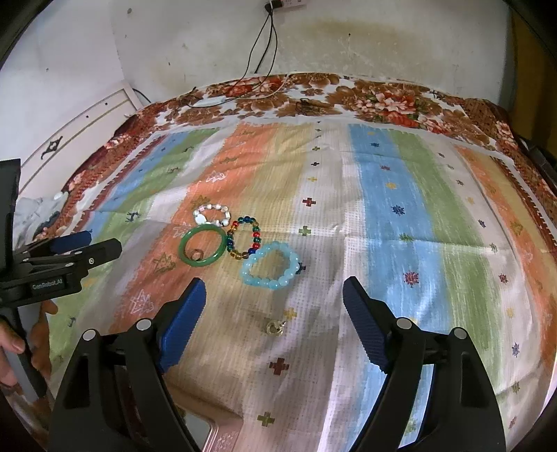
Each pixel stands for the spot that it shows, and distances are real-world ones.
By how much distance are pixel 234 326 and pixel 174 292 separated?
9.5 centimetres

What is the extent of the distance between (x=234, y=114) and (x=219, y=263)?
0.60m

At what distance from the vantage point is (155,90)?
0.87 m

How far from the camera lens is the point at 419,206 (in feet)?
0.95

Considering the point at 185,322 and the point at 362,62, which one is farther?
the point at 362,62

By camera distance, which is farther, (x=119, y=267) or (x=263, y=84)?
(x=263, y=84)

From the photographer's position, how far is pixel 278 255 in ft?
0.87

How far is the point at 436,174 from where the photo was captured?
34.8 cm

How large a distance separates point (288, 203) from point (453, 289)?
27.0cm

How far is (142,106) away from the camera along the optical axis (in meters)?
0.90

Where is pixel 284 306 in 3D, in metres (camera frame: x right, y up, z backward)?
(0.007, -0.085, -0.220)

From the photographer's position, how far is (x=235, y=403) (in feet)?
0.49

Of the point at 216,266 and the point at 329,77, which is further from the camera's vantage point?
the point at 329,77

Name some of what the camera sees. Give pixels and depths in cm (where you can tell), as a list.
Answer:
- small gold charm (274, 327): 20.5 cm
- tray (222, 436)

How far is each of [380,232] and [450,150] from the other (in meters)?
0.43

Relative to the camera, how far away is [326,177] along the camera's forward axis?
1.177 ft

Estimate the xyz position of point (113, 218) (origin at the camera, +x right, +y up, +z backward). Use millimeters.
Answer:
(-354, 19, -361)

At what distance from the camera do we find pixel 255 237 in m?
0.28
